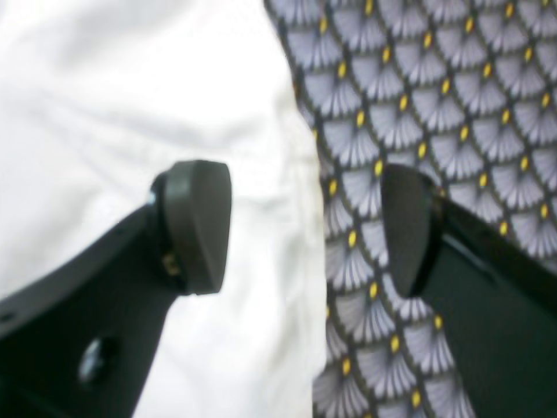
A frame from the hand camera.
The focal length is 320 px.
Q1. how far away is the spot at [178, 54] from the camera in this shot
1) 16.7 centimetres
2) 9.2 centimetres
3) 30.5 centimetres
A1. 1

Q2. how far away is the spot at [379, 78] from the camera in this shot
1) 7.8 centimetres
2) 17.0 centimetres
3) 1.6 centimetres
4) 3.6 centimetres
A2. 2

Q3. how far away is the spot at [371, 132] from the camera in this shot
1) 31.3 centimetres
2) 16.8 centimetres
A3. 2

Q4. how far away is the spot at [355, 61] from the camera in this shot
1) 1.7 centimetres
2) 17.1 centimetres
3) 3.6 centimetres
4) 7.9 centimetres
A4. 2

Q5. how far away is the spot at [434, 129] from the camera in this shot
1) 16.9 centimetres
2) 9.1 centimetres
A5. 1

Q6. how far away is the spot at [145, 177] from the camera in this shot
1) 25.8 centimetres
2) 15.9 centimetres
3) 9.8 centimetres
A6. 2

